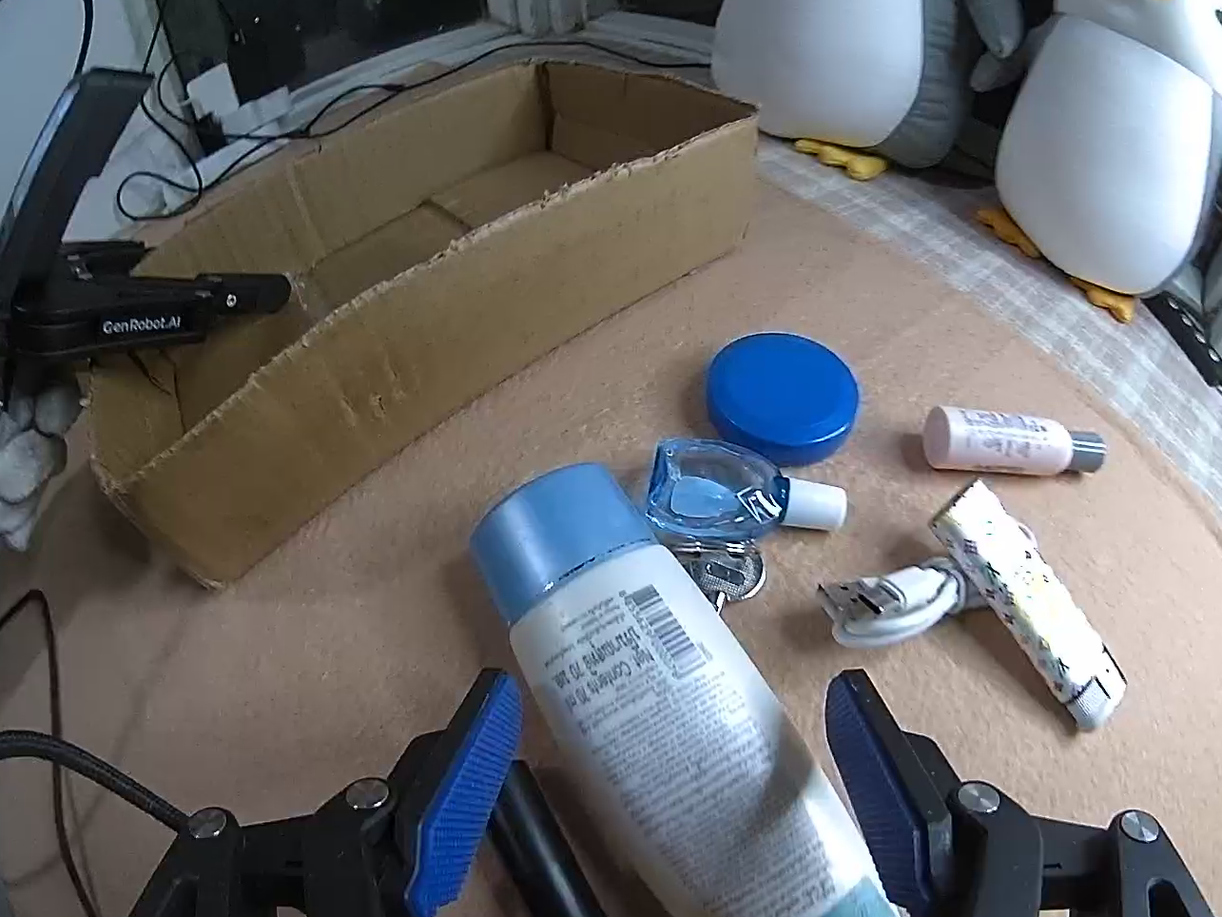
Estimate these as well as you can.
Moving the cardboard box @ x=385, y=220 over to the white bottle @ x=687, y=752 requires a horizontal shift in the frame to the right.
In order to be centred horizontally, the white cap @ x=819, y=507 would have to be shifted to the left.
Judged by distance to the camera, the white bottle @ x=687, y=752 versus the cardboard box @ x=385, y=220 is closer.
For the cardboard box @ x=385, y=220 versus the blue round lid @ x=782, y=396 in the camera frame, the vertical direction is up.
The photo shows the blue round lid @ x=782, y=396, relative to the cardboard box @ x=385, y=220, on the right.
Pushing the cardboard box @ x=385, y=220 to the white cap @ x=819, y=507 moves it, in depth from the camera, closer
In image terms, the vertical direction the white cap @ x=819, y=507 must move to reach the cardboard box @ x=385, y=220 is up.
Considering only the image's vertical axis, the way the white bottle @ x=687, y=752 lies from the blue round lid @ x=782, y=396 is down.
